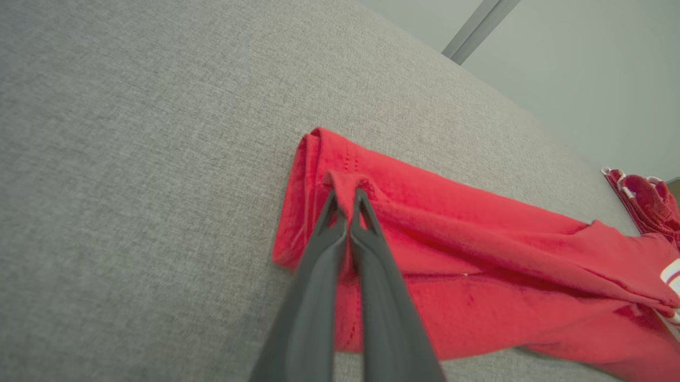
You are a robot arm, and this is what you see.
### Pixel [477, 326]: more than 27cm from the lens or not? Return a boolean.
False

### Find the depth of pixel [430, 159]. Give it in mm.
184mm.

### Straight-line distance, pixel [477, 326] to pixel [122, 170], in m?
0.170m.

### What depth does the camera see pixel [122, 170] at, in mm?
98mm.

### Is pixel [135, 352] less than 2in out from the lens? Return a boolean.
False

